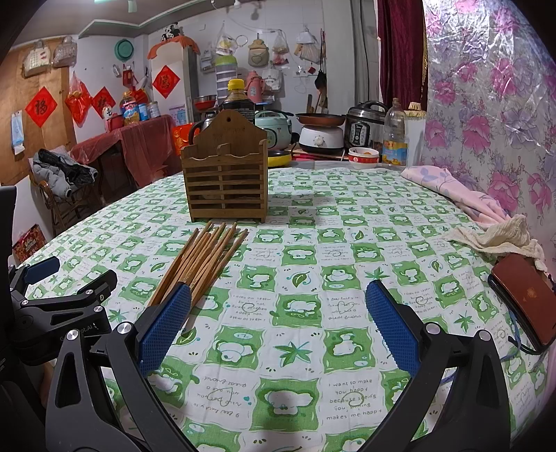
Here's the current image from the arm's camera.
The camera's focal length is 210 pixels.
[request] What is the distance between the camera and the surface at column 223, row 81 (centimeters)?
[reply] Somewhere near 183.6 cm.
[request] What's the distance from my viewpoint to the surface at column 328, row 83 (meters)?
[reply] It's 1.880 m away.
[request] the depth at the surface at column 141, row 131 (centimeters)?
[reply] The camera is 145.3 cm from the surface at column 141, row 131.
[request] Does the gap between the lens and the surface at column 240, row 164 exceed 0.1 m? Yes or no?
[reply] Yes
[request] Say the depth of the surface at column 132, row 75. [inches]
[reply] Estimated at 74.3 in.
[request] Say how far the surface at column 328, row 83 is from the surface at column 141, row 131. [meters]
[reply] It's about 1.892 m.
